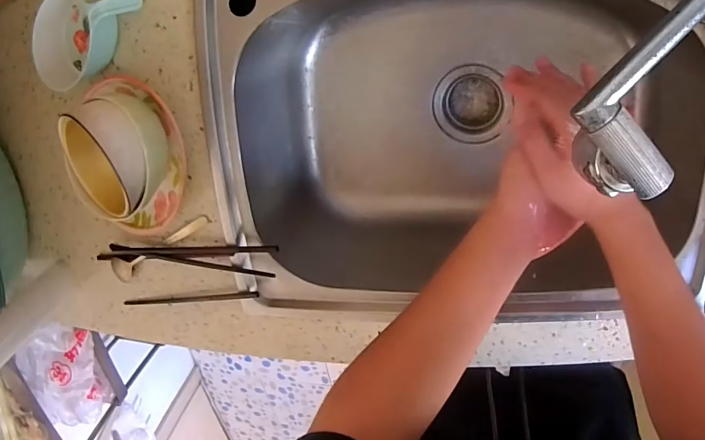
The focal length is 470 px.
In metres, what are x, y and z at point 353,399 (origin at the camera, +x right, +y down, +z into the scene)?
(-0.005, 0.143, 0.359)

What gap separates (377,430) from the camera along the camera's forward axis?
346 millimetres

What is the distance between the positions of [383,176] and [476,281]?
12.59 inches

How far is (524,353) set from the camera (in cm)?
51.2

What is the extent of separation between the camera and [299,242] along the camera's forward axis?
54.3 cm

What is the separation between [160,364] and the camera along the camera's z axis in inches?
63.72

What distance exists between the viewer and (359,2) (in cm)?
55.2

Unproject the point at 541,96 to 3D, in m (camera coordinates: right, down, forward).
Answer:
(0.156, -0.106, 0.361)

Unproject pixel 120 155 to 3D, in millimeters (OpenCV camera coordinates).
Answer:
(-220, -56, 395)

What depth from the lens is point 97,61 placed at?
1.548 ft

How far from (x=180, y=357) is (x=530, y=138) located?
68.48 inches

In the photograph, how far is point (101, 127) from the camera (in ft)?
1.252

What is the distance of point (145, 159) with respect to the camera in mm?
432

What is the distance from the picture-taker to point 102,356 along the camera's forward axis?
40.26 inches

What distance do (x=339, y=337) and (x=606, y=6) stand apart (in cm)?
52.5
